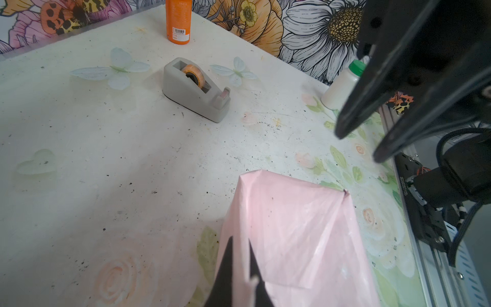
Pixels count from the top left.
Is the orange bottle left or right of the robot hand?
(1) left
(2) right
1
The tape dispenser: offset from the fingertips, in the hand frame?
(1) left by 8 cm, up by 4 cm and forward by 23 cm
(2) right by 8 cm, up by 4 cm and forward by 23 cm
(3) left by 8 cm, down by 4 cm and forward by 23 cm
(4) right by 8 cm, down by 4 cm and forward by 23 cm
1
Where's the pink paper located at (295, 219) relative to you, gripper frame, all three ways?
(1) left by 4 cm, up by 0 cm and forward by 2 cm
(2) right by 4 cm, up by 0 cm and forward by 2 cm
2
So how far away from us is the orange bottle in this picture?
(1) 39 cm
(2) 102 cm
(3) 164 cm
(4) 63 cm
1
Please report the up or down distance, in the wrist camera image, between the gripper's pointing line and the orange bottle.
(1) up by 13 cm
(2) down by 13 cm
1
